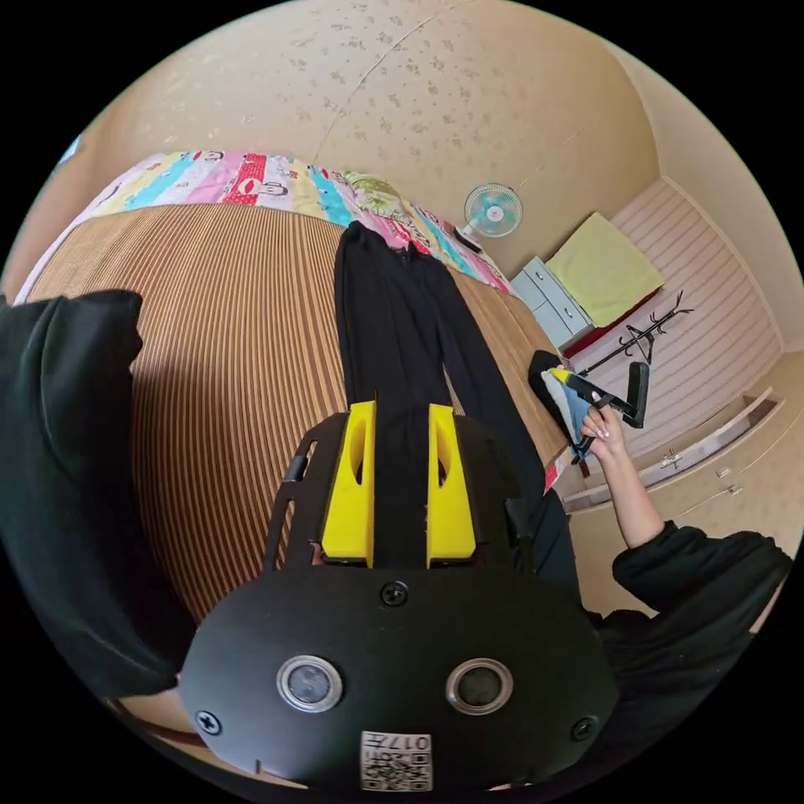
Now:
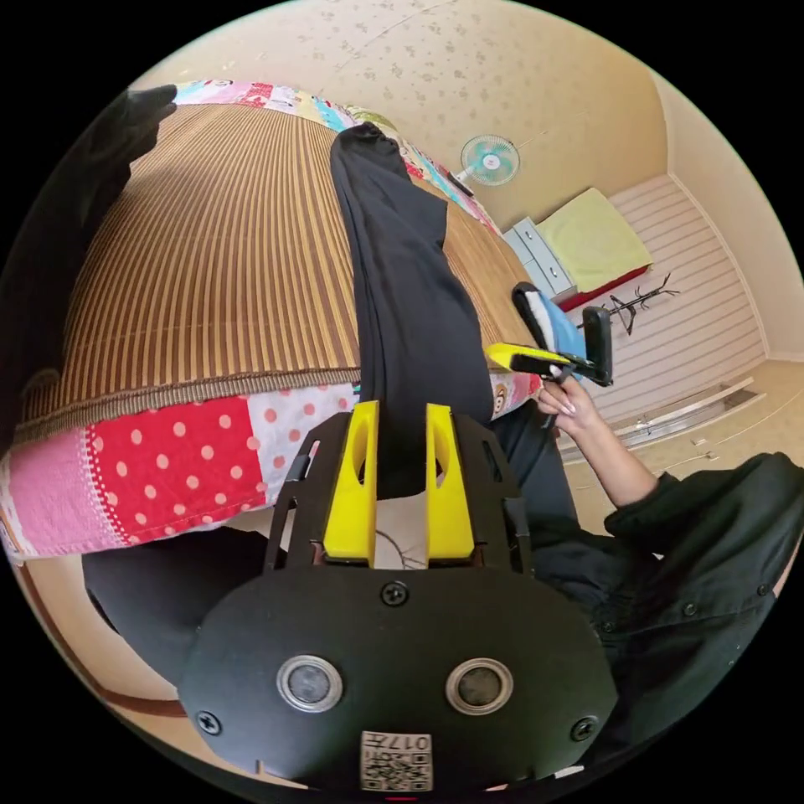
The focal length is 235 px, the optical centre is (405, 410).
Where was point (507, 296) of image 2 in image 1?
[524, 377]
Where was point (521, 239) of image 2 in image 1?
[532, 281]
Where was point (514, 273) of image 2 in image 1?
[530, 341]
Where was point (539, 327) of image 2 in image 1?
[553, 401]
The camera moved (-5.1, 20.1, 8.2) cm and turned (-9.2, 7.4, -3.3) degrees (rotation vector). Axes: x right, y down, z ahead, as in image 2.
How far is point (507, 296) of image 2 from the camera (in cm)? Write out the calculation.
In image 1: (524, 377)
Lens distortion: too large to triangulate
Depth by eye ≈ 84.6 cm
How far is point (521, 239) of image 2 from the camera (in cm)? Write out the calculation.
In image 1: (532, 281)
Lens distortion: too large to triangulate
Depth by eye ≈ 205.9 cm
